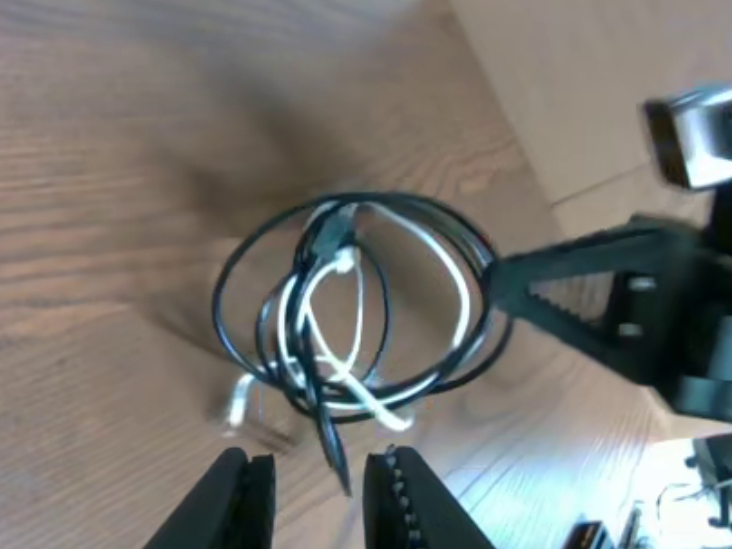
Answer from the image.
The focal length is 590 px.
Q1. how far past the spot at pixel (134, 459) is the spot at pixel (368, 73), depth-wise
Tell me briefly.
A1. Just about 36 centimeters.

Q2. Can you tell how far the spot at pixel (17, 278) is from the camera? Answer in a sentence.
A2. I'd estimate 31 centimeters.

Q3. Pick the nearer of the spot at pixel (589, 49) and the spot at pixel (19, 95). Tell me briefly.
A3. The spot at pixel (19, 95), it seems.

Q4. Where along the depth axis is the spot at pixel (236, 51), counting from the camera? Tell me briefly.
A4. 51 centimeters from the camera.

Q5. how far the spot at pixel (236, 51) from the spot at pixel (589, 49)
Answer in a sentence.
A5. It's about 58 centimeters.

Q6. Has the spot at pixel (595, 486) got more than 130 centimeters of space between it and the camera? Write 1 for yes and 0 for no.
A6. 0

